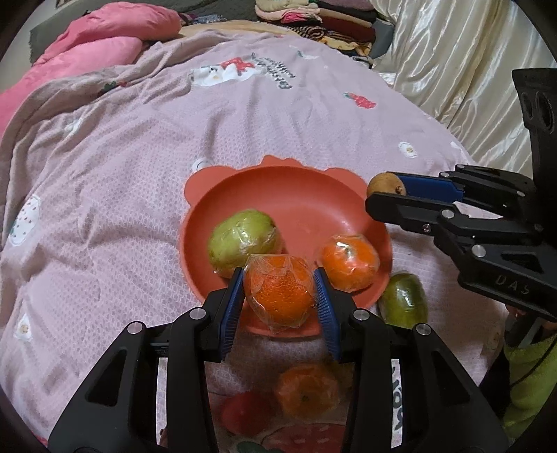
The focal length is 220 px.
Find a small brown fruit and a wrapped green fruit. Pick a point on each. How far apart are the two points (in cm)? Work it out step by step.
Small brown fruit: at (383, 184), depth ~ 11.4 cm
Wrapped green fruit: at (243, 240), depth ~ 12.6 cm
Difference in the image plane ~ 8.9 cm
Depth difference = 12.6 - 11.4 = 1.2 cm
Total distance = sqrt(difference in the image plane**2 + depth difference**2) = sqrt(8.9**2 + 1.2**2) = 9.0 cm
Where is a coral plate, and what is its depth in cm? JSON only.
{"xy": [306, 194], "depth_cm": 18.2}
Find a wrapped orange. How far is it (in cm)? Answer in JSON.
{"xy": [350, 261], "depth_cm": 13.4}
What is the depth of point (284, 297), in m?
0.095
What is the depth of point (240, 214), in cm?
13.7
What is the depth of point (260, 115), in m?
0.234
